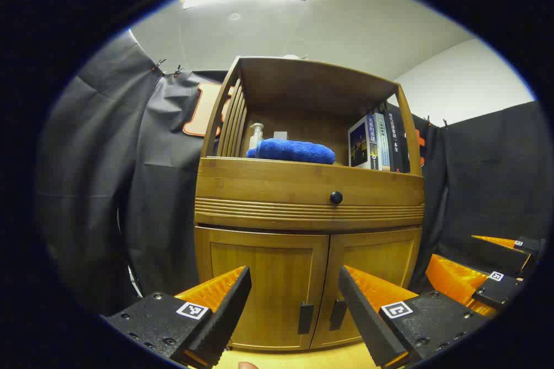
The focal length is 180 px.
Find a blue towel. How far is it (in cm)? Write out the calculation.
Pixel: (295, 151)
Edges: (255, 146), (334, 153)
Apparent size = sqrt((334 - 255)^2 + (153 - 146)^2) = 79 px
True size ≈ 17.5 cm
Distance = focal length * true size / apparent size = 180 * 17.5 / 79 = 39.9 cm
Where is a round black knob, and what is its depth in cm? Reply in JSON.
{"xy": [335, 197], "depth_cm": 32.3}
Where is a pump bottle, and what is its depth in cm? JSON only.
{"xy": [256, 135], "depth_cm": 57.1}
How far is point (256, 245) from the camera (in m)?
0.30
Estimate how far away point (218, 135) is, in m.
0.71
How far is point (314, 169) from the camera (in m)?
0.34
